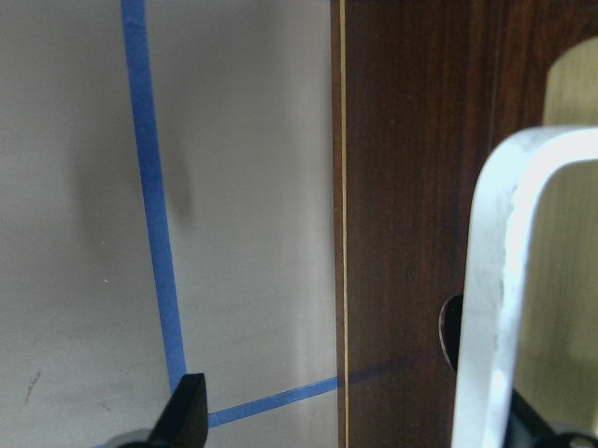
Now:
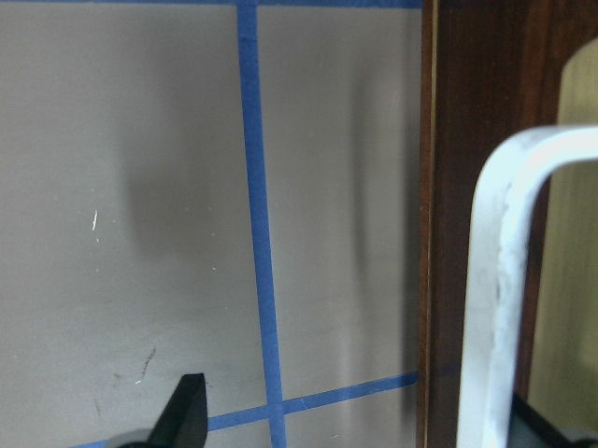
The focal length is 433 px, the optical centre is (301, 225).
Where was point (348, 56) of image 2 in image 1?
[251, 47]
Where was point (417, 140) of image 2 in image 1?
[329, 139]
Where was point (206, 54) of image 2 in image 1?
[84, 40]
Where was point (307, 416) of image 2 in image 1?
[221, 432]
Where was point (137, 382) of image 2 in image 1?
[20, 410]
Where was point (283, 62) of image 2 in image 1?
[178, 51]
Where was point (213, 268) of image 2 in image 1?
[105, 280]
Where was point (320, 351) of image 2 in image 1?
[233, 363]
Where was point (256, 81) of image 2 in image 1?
[147, 72]
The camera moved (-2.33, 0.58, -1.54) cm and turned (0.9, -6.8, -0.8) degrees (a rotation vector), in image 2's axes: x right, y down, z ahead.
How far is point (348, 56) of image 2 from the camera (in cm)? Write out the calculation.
Same point in image 1: (251, 47)
Lens distortion: small
With the camera's turn undone = (251, 47) rotated by (-0.9, 6.8, 0.8) degrees = (305, 56)
Parallax in x = 305 − 348 = -43 px
Pixels from centre = 305 − 301 = 4 px
Depth = (focal length × move right − pixels from centre × move ahead) ÷ parallax = (433 × (-2.33) − 4 × (-1.54)) ÷ (-43) = (-1008.89 − (-6.16)) ÷ (-43) = -1002.73 ÷ (-43) = 23.3 cm
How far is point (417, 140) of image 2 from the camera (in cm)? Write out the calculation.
Same point in image 1: (329, 139)
Lens distortion: small
With the camera's turn undone = (329, 139) rotated by (-0.9, 6.8, 0.8) degrees = (382, 146)
Parallax in x = 382 − 417 = -35 px
Pixels from centre = 382 − 301 = 81 px
Depth = (focal length × move right − pixels from centre × move ahead) ÷ parallax = (433 × (-2.33) − 81 × (-1.54)) ÷ (-35) = (-1008.89 − (-124.74)) ÷ (-35) = -884.15 ÷ (-35) = 25.3 cm
